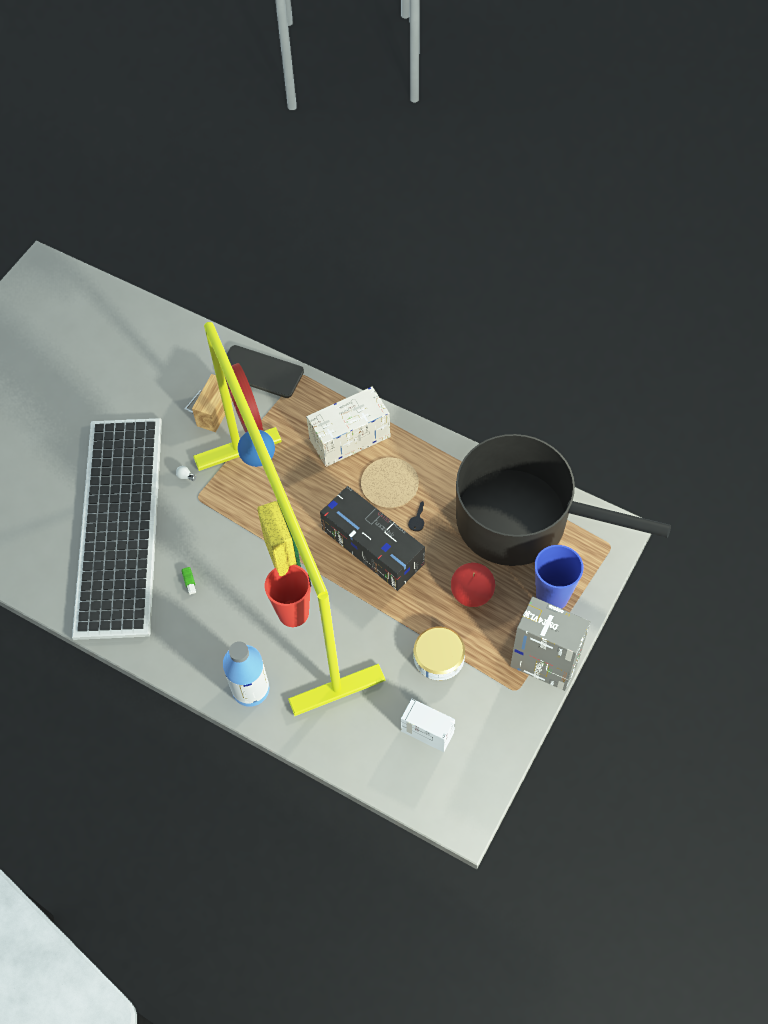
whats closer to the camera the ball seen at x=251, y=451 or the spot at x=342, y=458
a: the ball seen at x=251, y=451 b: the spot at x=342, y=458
a

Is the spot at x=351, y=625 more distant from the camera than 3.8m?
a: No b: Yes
a

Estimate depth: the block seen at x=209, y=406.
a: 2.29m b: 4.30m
a

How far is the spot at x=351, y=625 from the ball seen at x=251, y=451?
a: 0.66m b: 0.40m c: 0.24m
b

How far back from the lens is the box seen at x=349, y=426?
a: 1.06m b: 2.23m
b

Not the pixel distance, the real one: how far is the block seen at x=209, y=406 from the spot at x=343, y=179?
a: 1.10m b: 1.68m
b

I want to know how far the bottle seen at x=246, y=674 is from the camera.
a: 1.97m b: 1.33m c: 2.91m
a

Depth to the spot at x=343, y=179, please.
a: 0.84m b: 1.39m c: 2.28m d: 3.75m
d

